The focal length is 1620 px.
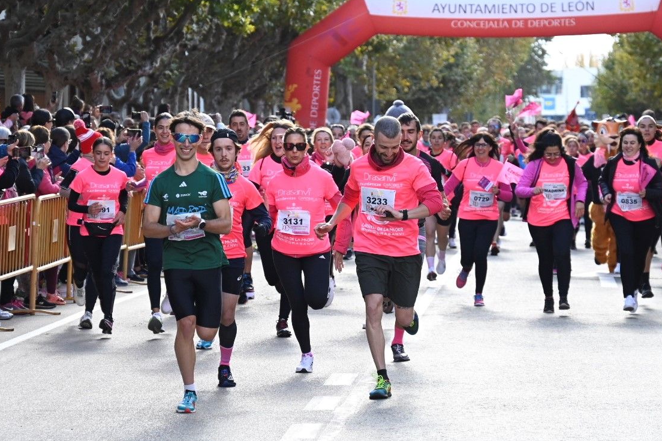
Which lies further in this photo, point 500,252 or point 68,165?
point 500,252

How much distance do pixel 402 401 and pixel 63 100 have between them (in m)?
45.8

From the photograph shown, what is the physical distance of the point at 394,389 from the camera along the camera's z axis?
10272 mm

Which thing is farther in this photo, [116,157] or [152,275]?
[116,157]

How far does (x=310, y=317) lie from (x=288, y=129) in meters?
3.23

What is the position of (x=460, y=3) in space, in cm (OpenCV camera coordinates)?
(296, -497, 3699)

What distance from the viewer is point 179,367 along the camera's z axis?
32.0ft

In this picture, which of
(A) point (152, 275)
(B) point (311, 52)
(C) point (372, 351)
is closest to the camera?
(C) point (372, 351)

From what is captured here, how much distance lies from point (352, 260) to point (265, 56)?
2641cm

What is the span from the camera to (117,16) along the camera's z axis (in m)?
36.7

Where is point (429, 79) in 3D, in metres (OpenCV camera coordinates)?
(4.22, -6.05, 69.44)

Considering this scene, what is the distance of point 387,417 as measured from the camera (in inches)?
362

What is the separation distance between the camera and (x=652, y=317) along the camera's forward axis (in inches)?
584

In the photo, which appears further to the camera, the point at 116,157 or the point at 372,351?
the point at 116,157

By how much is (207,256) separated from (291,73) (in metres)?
29.6

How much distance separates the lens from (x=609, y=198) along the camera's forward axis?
15611 millimetres

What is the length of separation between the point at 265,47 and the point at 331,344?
3588cm

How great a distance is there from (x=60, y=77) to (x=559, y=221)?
66.1ft

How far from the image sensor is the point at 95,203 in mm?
13021

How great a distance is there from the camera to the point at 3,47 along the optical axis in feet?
94.8

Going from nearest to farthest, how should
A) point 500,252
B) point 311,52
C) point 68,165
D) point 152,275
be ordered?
point 152,275, point 68,165, point 500,252, point 311,52

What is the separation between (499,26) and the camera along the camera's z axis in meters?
36.9

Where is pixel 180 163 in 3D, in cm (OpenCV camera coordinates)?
(-89, -33, 955)
